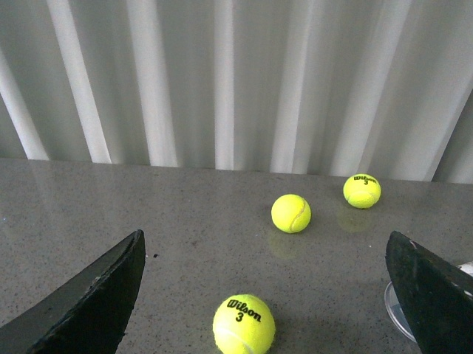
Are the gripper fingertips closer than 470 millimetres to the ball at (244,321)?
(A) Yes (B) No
A
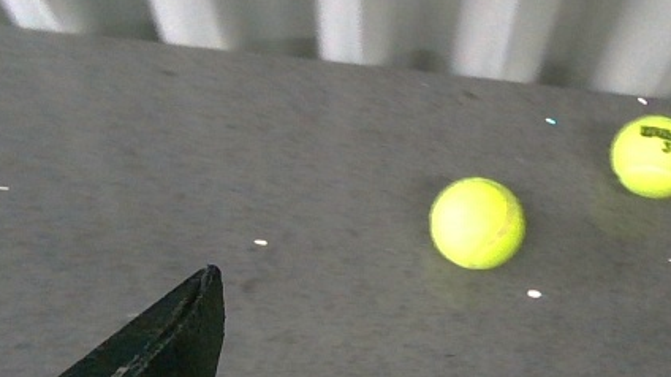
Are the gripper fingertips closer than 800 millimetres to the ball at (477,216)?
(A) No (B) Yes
B
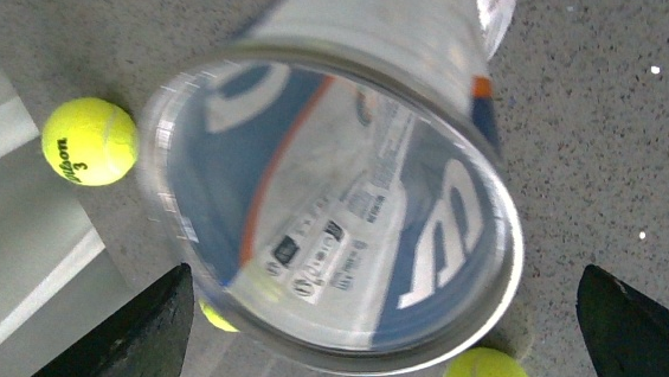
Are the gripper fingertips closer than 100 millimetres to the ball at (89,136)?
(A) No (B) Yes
A
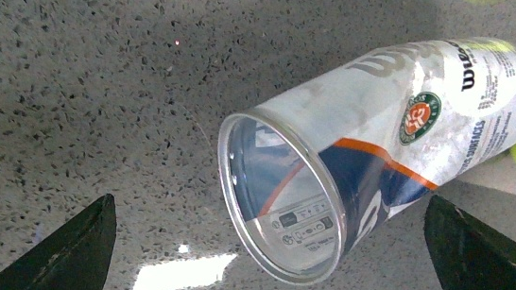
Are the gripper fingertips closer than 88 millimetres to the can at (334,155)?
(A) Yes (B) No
A
